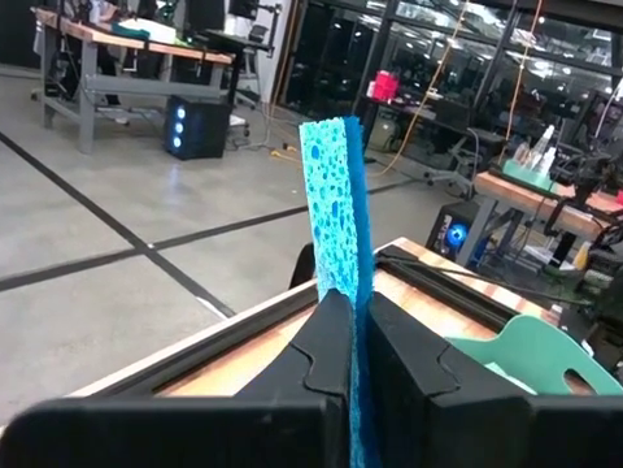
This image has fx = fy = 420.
Which is further off, the spot at pixel column 129, row 180 or the spot at pixel column 297, row 139? Between the spot at pixel column 297, row 139 and the spot at pixel column 129, row 180, the one that lies farther from the camera is the spot at pixel column 297, row 139.
How far is the spot at pixel column 214, row 242 from me, looking through this camera (meters)? From the viewpoint of this photo, the spot at pixel column 214, row 242 is 2.43 m away.
What depth would a depth sensor at the camera report for the spot at pixel column 139, row 207 (meters)? The estimated depth of the spot at pixel column 139, row 207 from the camera is 2.58 m.
Which lies at the greater depth: the spot at pixel column 78, row 377 or the spot at pixel column 436, row 165? Of the pair the spot at pixel column 78, row 377 and the spot at pixel column 436, row 165, the one farther out is the spot at pixel column 436, row 165.
Tell me the distance from the viewpoint to the spot at pixel column 69, row 269. I need it in meters. The estimated depth of the spot at pixel column 69, row 269 from the camera is 1.89 m.
Could you tell me how far apart the spot at pixel column 69, row 269 and the spot at pixel column 297, row 139 really are (meters)? Measured point to point, the spot at pixel column 69, row 269 and the spot at pixel column 297, row 139 are 3.34 m apart.
